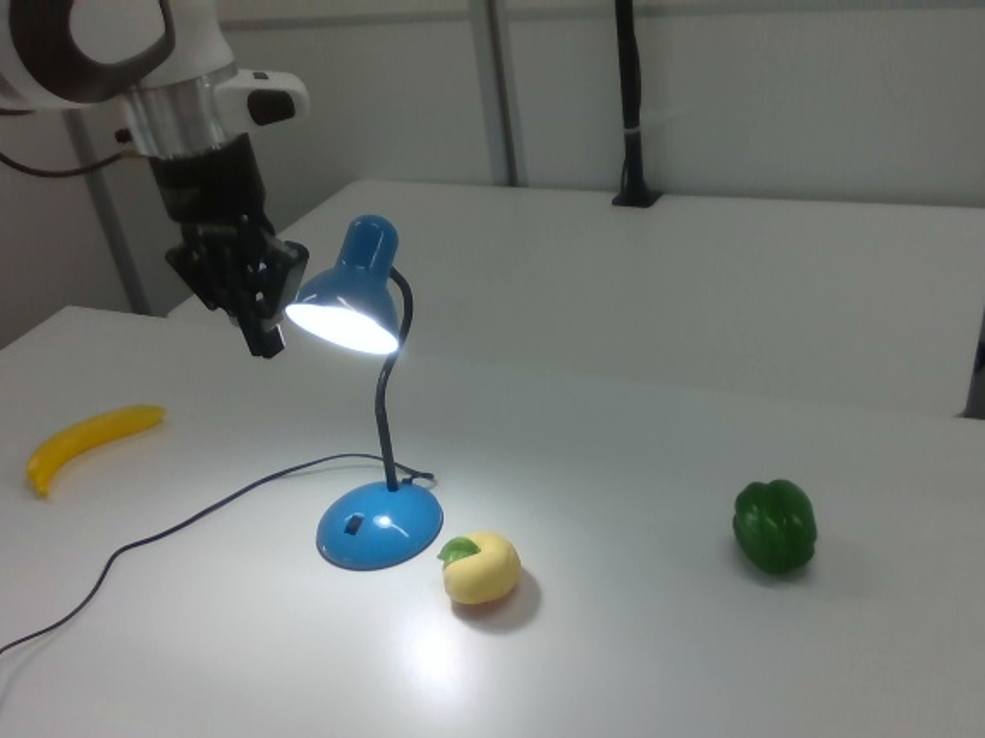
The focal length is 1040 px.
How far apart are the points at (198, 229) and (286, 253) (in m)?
0.080
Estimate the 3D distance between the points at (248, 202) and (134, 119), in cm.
9.6
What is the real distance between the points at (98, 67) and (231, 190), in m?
0.144
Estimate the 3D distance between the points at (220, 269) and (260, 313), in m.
0.046
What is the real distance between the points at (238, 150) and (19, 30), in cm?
17.9
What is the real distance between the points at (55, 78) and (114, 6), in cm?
5.8
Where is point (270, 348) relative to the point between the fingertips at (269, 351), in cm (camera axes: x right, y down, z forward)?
0.5, -0.2, -1.5
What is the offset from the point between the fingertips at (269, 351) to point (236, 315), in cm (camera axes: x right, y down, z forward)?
-2.1, -2.8, -2.4
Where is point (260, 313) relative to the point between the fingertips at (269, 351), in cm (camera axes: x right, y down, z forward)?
0.2, -2.8, -3.9
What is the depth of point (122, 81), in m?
0.667
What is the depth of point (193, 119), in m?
0.729
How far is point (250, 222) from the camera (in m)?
0.785
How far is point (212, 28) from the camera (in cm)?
73.1
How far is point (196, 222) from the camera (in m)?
0.772
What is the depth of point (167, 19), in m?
0.682
